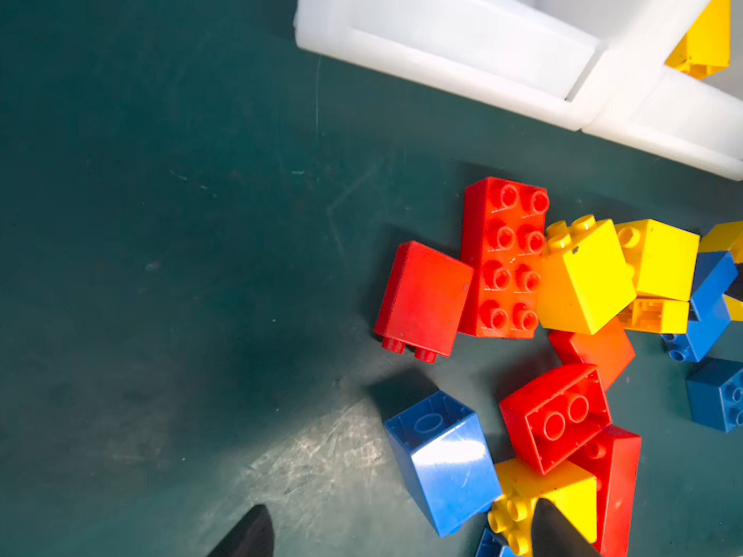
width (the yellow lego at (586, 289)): 0.043 metres
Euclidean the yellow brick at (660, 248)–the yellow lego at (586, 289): 0.049 metres
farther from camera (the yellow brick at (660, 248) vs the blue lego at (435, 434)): the yellow brick
